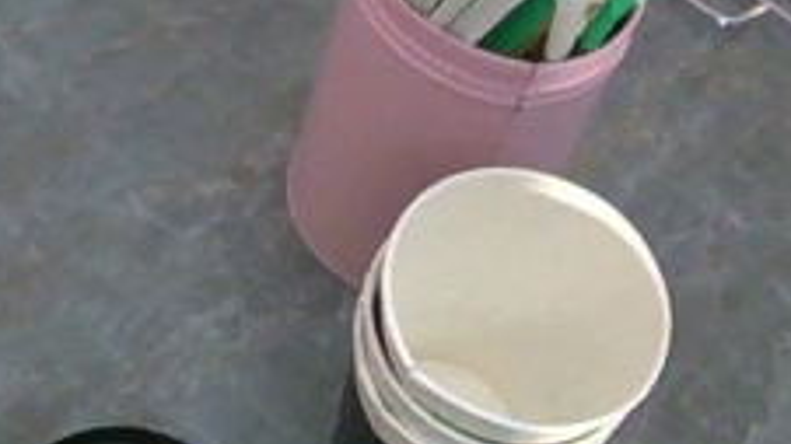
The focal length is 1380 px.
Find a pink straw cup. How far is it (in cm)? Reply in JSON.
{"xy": [442, 127], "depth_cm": 47.3}
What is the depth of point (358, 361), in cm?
41.9
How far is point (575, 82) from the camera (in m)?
0.461
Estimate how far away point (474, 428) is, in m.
0.382
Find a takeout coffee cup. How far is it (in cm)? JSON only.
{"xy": [495, 368], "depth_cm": 39.9}
